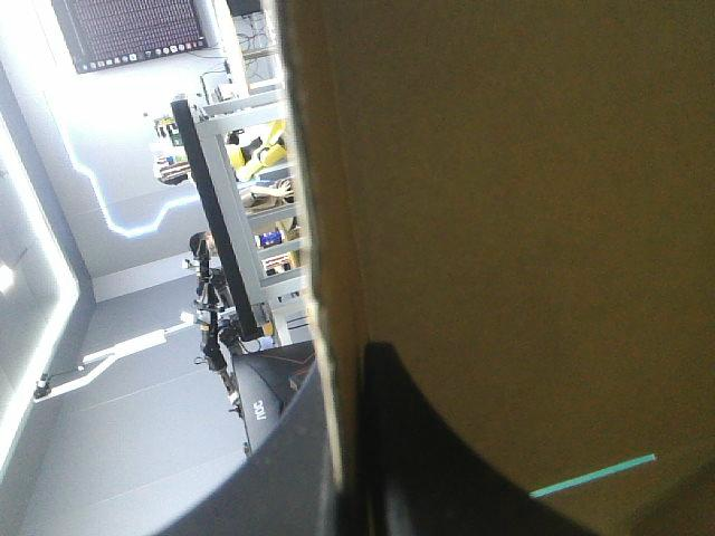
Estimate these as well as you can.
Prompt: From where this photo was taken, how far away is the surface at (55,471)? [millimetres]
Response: 3752 mm

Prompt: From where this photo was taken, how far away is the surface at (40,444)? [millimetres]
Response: 3920 mm

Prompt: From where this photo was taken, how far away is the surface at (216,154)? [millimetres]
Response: 2009 mm

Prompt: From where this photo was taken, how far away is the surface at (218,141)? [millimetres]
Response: 2010 mm

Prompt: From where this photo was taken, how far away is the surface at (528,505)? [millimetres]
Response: 62 mm

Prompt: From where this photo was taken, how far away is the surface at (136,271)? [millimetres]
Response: 5461 mm

